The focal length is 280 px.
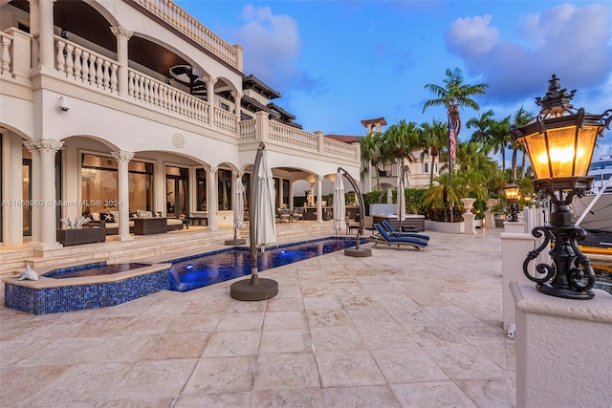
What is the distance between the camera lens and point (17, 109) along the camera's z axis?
22.2 ft

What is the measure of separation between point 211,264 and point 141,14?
336 inches

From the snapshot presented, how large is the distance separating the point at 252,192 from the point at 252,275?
5.01 feet

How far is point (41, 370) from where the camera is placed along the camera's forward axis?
2805mm

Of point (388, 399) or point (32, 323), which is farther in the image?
point (32, 323)

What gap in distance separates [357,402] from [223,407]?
3.56 ft

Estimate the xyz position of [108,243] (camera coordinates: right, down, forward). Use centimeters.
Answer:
(-579, 115, 823)

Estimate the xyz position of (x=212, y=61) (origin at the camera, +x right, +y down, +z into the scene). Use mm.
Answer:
(-4116, -6289, 12398)

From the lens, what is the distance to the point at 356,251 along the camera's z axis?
8477mm

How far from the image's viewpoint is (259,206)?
5457 mm

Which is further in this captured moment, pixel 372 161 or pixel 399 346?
pixel 372 161

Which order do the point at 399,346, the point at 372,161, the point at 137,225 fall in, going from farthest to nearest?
the point at 372,161
the point at 137,225
the point at 399,346

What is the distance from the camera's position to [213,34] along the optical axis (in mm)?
12750

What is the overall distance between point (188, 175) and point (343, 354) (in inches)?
546

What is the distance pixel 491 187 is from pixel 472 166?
12.2 feet

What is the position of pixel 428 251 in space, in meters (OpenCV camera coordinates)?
(4.07, 1.59, 9.31)

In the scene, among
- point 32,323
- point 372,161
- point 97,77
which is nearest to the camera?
point 32,323

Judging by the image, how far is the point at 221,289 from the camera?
213 inches

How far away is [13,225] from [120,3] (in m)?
7.19

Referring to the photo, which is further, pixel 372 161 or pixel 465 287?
pixel 372 161

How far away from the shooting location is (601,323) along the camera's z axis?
1417 mm

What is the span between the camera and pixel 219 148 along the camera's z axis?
498 inches

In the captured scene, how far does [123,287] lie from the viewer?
15.6 feet
